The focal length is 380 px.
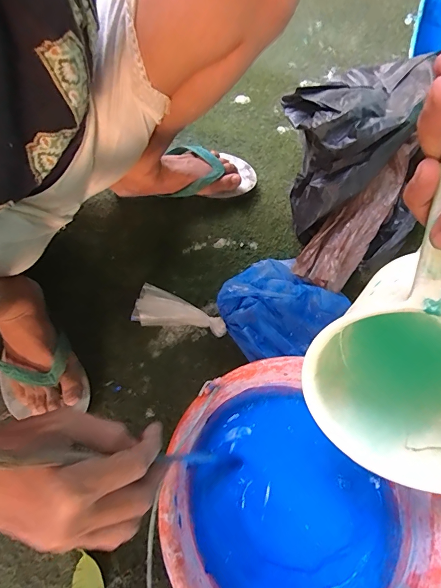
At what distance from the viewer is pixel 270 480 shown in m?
0.389

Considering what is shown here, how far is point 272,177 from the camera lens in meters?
0.677

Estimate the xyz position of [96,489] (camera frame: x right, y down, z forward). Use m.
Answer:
(-0.070, 0.112, 0.215)

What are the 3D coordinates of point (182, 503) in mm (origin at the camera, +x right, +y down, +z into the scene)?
(-34, 187, 333)

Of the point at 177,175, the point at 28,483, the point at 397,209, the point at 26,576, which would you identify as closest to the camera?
the point at 28,483

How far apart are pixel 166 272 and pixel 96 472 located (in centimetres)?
40.0

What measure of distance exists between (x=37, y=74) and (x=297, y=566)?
1.474ft

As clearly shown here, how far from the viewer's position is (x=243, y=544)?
36.0cm

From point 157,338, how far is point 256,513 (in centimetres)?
26.4

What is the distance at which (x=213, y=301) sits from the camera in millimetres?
563

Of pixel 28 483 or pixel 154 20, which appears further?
pixel 154 20

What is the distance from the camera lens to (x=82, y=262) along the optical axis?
614 mm

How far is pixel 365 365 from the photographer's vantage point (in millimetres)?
333

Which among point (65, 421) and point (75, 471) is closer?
point (75, 471)

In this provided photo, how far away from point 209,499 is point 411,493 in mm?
189

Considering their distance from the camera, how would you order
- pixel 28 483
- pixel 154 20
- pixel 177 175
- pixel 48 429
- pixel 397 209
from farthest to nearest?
pixel 177 175
pixel 397 209
pixel 154 20
pixel 48 429
pixel 28 483

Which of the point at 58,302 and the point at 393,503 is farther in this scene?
the point at 58,302

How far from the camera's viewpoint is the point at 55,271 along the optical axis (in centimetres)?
60.6

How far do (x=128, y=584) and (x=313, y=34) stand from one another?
1071 millimetres

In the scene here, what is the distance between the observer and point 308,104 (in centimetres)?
51.7

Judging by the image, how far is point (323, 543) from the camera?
36.5 centimetres

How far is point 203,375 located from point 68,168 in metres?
0.301

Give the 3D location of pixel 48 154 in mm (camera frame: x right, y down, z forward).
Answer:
(-114, -92, 256)
